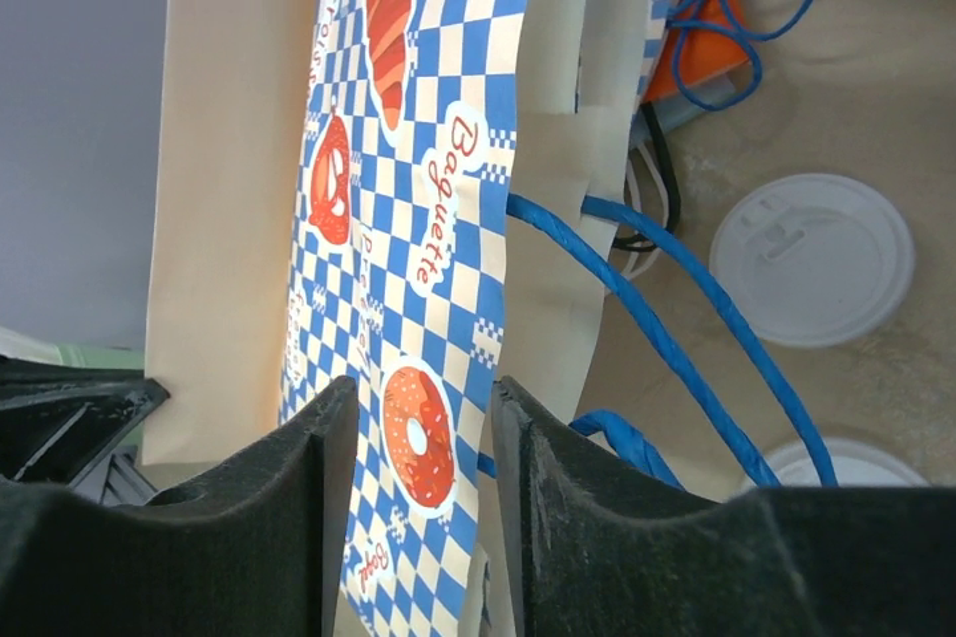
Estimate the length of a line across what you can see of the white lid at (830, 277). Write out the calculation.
Actual span ≈ 8.6 cm
Opposite edges: (765, 186), (869, 331)
Apparent span = √((869 - 765)² + (331 - 186)²) = 178 px
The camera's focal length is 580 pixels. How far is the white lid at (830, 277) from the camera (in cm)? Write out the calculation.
Depth = focal length · actual span / apparent span = 580 · 8.6 / 178 = 28.0 cm
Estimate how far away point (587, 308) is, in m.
0.171
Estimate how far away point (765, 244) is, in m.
0.296
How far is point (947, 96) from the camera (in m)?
0.280
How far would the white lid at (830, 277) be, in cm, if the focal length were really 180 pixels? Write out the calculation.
Depth = focal length · actual span / apparent span = 180 · 8.6 / 178 = 8.7 cm
